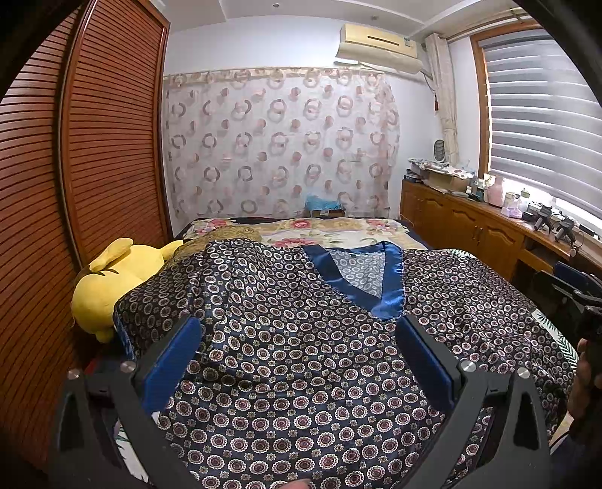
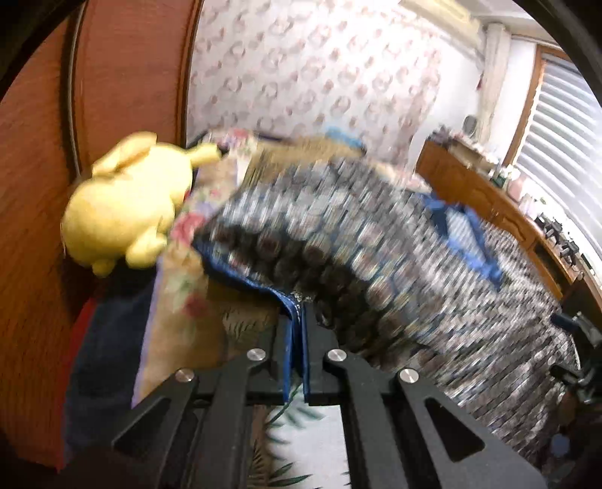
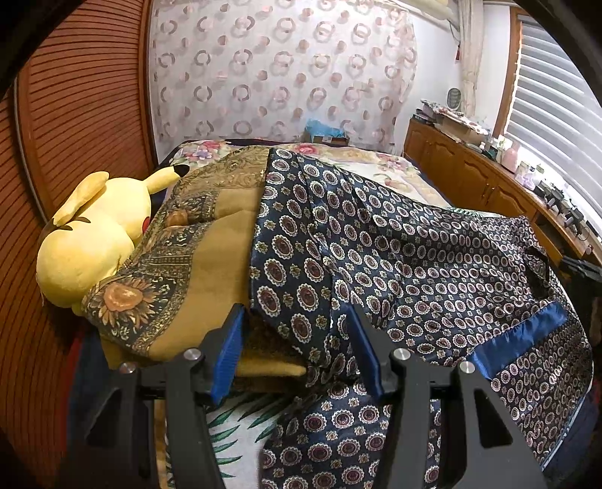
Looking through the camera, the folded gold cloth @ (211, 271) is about 0.5ft away.
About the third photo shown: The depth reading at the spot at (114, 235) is 1.2ft.
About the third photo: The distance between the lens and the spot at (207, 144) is 3.7ft.
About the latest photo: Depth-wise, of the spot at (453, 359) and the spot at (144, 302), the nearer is the spot at (144, 302).
